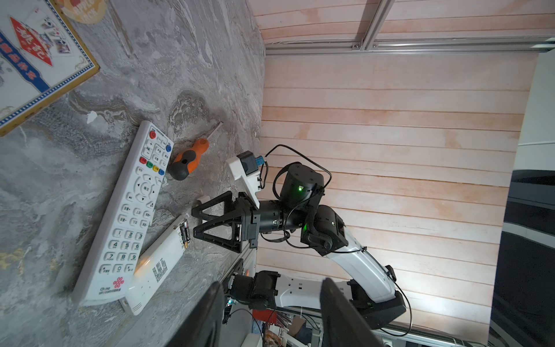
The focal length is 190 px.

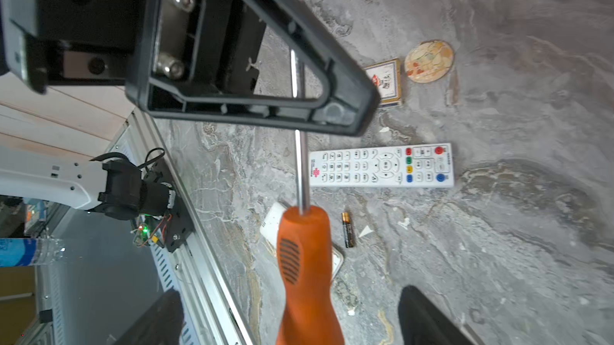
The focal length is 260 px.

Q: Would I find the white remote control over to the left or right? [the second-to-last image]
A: left
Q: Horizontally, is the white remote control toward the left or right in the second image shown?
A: right
